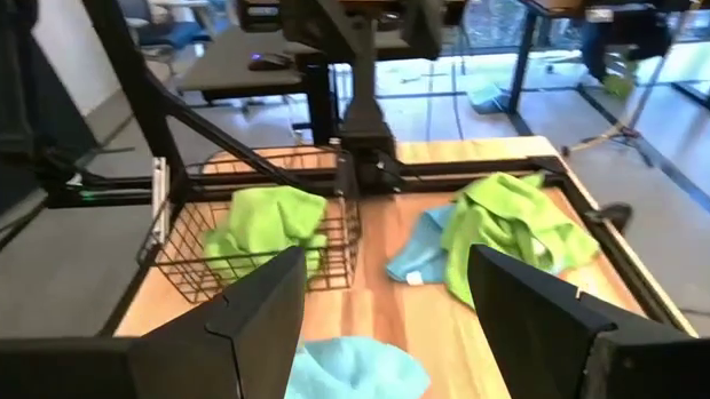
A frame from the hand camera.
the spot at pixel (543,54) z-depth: 324 centimeters
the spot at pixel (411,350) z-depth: 47 centimeters
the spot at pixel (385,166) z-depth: 71 centimeters
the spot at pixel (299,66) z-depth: 103 centimeters
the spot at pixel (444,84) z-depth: 313 centimeters
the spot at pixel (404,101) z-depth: 294 centimeters
